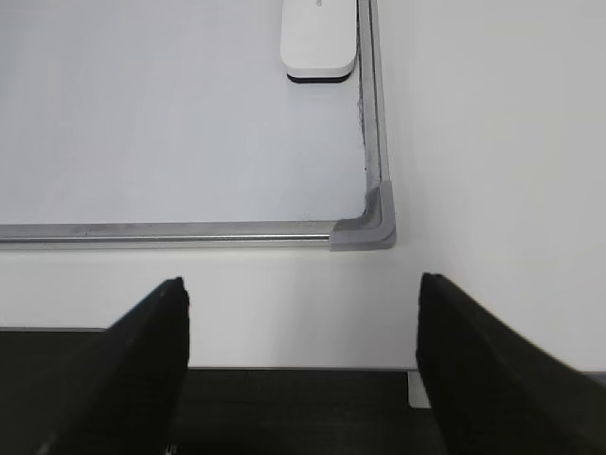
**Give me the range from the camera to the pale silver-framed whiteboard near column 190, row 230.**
0.343 m

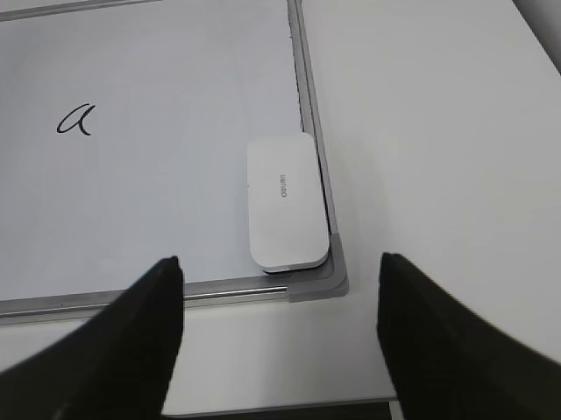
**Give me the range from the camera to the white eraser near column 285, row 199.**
0.355 m

